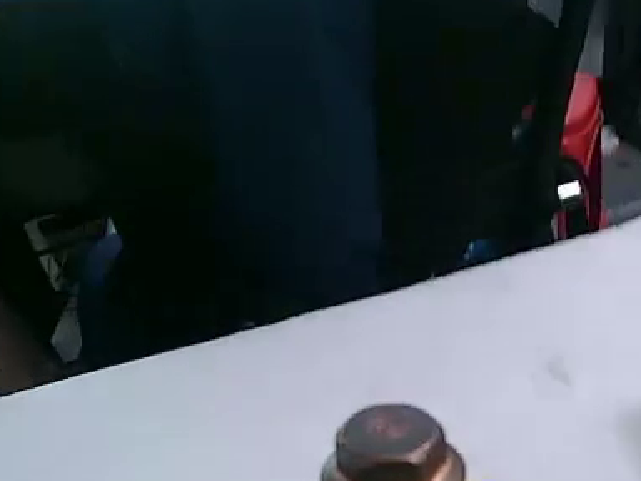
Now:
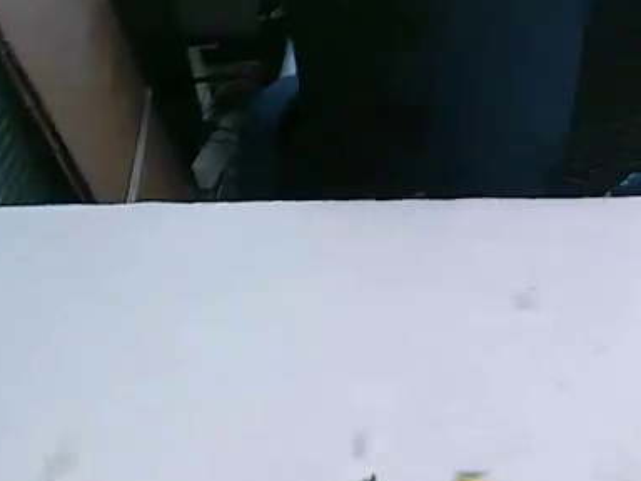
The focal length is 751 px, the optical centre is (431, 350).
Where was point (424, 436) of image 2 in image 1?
out of view
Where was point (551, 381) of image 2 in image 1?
hidden
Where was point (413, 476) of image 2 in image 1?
out of view
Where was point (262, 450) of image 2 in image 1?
out of view
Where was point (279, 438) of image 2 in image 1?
out of view
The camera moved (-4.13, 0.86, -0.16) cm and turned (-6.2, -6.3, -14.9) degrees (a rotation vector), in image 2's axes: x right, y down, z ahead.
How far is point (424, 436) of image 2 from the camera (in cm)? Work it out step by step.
Same point in image 1: out of view, so can't triangulate
Depth ≈ 37.2 cm
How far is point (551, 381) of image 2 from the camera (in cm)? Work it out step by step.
Same point in image 1: hidden, so can't triangulate
Depth ≈ 39.3 cm
